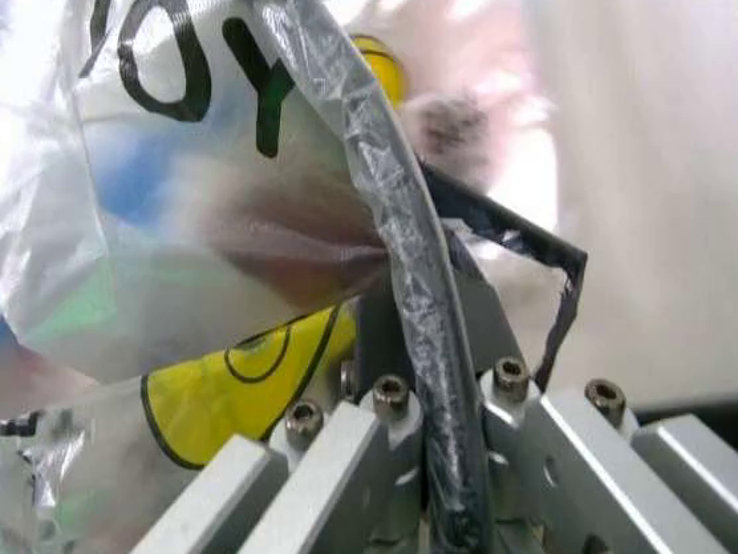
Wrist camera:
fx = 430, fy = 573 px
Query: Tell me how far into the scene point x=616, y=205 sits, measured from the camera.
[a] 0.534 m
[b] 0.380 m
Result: [b] 0.380 m
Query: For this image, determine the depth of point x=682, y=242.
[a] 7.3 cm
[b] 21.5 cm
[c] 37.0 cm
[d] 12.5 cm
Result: [c] 37.0 cm
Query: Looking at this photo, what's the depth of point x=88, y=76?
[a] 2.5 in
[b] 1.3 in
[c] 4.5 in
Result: [c] 4.5 in
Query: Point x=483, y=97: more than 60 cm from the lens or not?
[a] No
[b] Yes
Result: [a] No
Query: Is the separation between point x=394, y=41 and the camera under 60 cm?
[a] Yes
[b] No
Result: [a] Yes
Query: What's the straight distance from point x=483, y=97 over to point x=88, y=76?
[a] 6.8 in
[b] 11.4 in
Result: [b] 11.4 in
